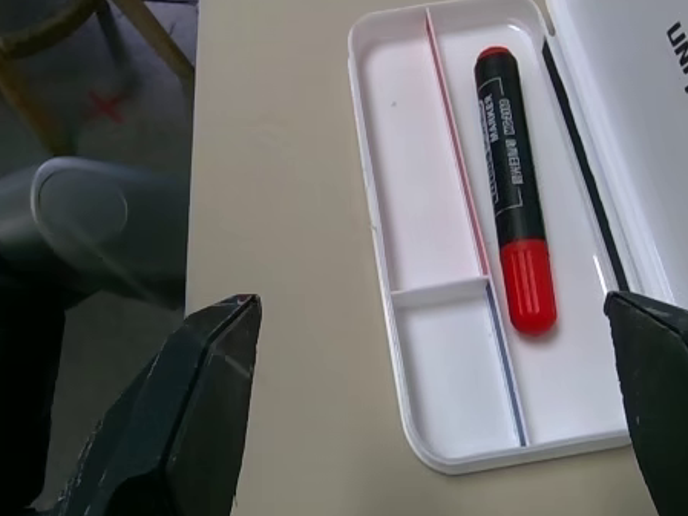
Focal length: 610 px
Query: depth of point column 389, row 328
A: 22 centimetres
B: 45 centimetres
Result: A: 22 centimetres
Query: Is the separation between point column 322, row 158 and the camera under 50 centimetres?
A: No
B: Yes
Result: B: Yes
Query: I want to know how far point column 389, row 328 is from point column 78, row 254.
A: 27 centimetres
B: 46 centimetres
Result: A: 27 centimetres
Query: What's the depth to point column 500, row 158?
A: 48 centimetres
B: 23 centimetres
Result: B: 23 centimetres
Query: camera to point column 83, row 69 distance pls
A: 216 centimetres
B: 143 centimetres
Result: B: 143 centimetres
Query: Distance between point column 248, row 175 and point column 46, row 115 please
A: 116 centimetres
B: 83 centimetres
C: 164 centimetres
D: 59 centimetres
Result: A: 116 centimetres
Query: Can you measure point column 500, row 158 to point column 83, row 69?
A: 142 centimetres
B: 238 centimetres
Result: A: 142 centimetres
